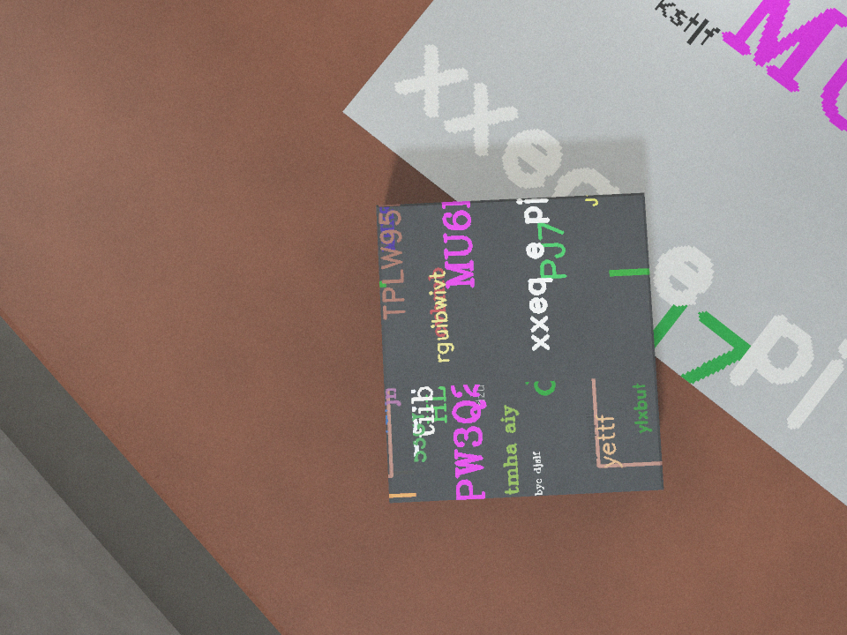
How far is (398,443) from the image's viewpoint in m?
0.324

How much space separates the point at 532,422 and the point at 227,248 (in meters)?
0.106

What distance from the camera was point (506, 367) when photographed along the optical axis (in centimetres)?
32.6

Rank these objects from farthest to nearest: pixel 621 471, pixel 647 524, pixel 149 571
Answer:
pixel 149 571 → pixel 647 524 → pixel 621 471

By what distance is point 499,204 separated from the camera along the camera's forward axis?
33.0 centimetres

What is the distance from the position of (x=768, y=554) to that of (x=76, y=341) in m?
0.211

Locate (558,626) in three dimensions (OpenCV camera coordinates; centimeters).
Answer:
(3.9, 8.9, 34.9)

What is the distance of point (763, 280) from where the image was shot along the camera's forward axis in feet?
1.174

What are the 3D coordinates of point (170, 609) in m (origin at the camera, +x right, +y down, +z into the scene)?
(-0.262, 0.303, 1.256)

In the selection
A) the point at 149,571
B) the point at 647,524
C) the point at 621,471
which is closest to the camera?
the point at 621,471

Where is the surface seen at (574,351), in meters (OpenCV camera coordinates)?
(0.041, 0.009, 0.326)

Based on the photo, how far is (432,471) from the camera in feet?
1.060

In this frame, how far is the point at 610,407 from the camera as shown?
0.325m

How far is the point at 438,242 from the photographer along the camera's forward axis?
32.9 centimetres

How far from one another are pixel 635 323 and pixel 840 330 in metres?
0.072

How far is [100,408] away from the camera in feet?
1.164

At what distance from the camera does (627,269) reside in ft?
1.076

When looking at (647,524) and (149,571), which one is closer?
(647,524)

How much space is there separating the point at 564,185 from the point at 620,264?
4.2 cm

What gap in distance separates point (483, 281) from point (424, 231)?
0.068ft

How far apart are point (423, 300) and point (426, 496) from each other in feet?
0.173

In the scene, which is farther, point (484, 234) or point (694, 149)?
point (694, 149)

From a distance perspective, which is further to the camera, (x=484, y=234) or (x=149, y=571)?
(x=149, y=571)
